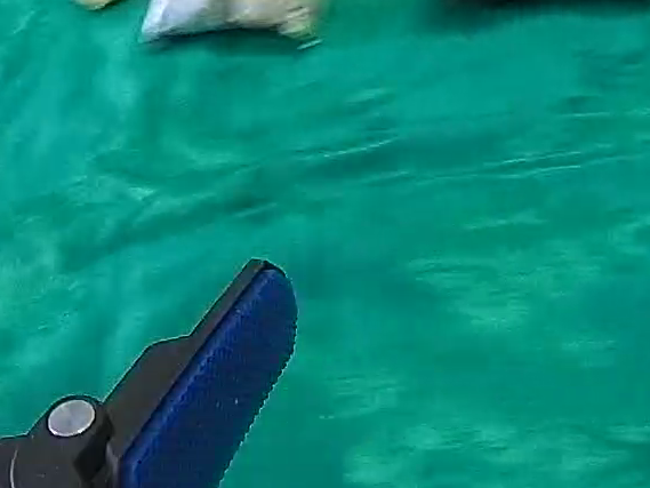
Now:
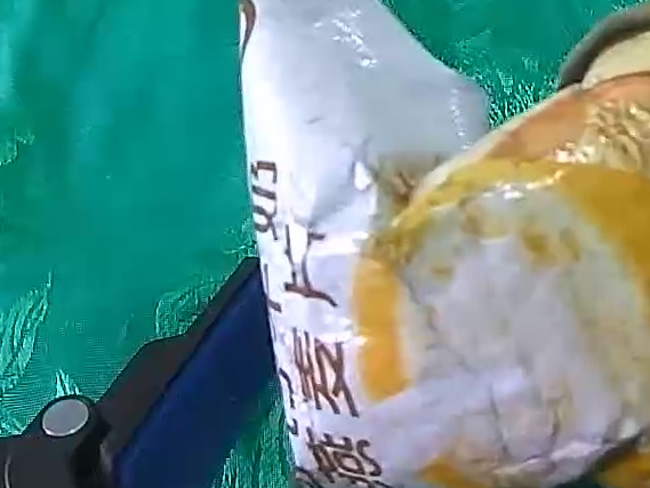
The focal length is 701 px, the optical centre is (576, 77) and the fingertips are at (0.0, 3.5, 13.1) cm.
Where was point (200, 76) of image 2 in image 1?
[57, 131]
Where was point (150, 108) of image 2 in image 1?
[34, 143]
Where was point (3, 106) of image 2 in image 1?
out of view
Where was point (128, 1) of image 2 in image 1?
[36, 92]
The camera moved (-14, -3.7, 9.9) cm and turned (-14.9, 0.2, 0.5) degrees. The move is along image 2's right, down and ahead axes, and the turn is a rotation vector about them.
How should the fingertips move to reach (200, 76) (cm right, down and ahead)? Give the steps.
Same point in image 1: (57, 131)
Lens distortion: too large to triangulate
Depth ≈ 13.2 cm
Right of the camera ≈ -7.9 cm
Down from the camera ≈ 0.0 cm
Offset = (right, down, depth) - fingertips = (-7.9, 0.0, 13.2) - (0.0, 3.5, 13.1) = (-7.9, -3.5, 0.1) cm
Would closing now pinch that exact spot? no
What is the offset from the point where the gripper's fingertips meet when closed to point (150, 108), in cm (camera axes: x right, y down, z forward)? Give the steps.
Same point in image 1: (34, 143)
Lens distortion: too large to triangulate
Depth ≈ 12.7 cm
Right of the camera ≈ -8.9 cm
Down from the camera ≈ 0.6 cm
Offset = (right, down, depth) - fingertips = (-8.9, 0.6, 12.7) - (0.0, 3.5, 13.1) = (-8.9, -2.9, -0.4) cm
Would closing now pinch that exact spot? no
